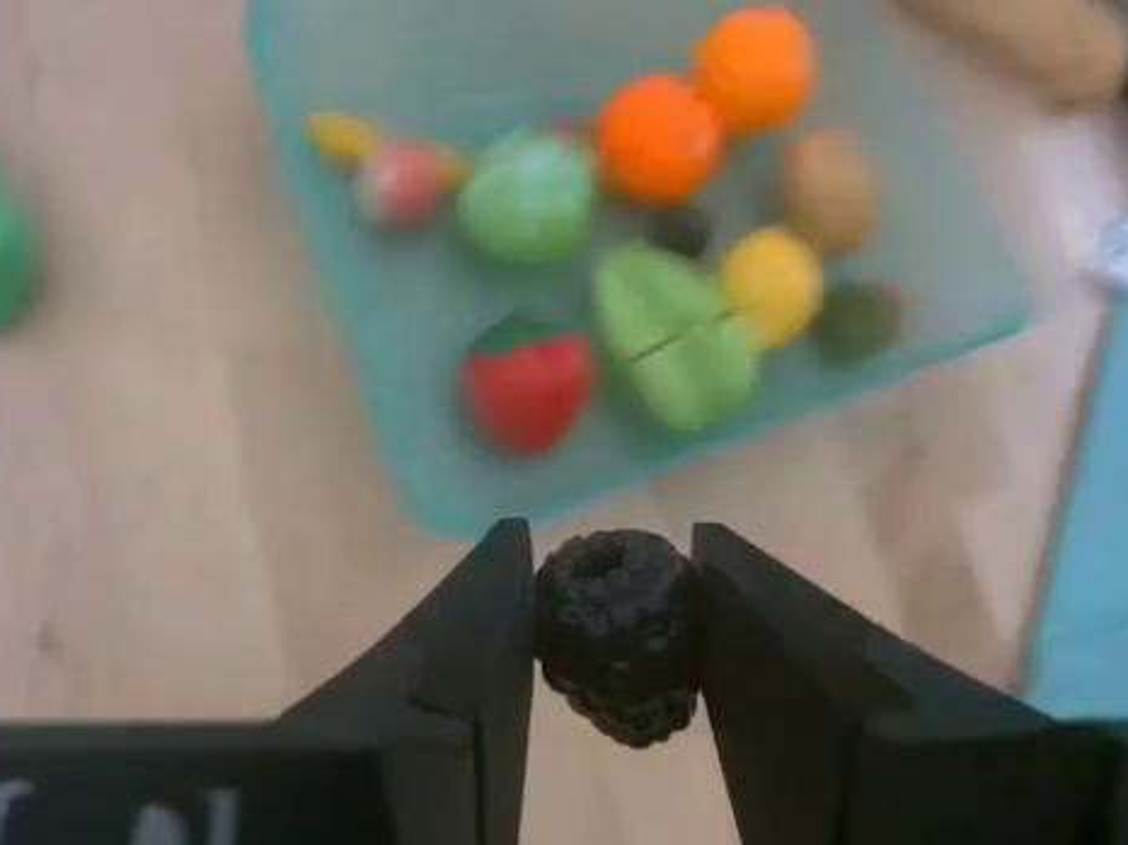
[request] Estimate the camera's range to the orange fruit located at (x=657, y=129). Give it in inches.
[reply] Approx. 12.4 inches
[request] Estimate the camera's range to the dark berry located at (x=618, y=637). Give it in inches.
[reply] Approx. 3.6 inches
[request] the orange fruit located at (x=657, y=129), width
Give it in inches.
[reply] Approx. 1.9 inches
